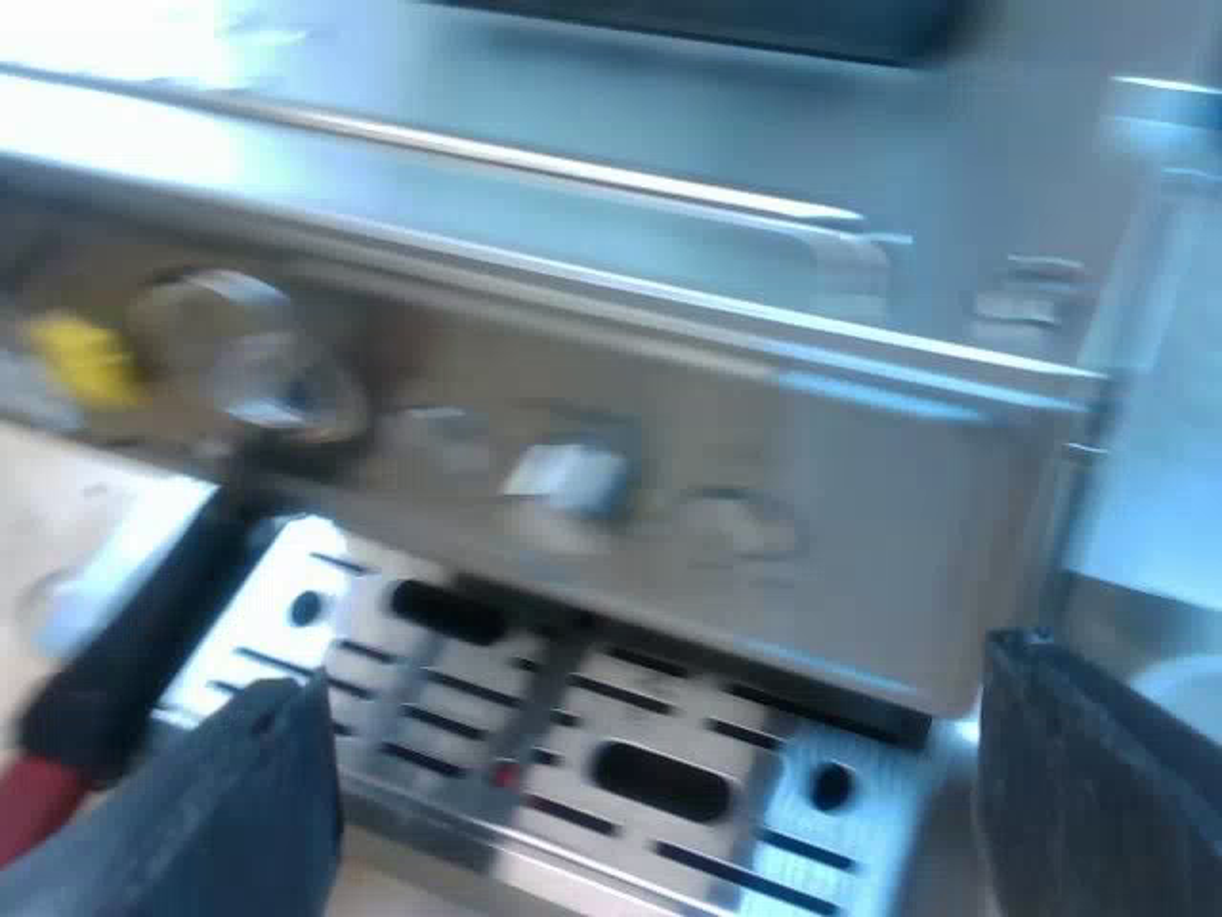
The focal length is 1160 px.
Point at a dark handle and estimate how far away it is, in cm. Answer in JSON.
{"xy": [119, 660], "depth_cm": 45.2}
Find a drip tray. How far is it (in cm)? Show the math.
Location: (650, 774)
Opposite edges: (209, 637), (909, 866)
Size in pixels = sqrt((909 - 209)^2 + (866 - 637)^2) = 737 px
Real size ≈ 28.4 cm
Depth = focal length * real size / size in pixels = 1160 * 28.4 / 737 = 44.7 cm
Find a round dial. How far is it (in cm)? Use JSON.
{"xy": [258, 373], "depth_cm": 24.5}
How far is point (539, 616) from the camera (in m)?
0.460
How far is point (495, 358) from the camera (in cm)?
21.1
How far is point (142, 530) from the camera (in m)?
0.513
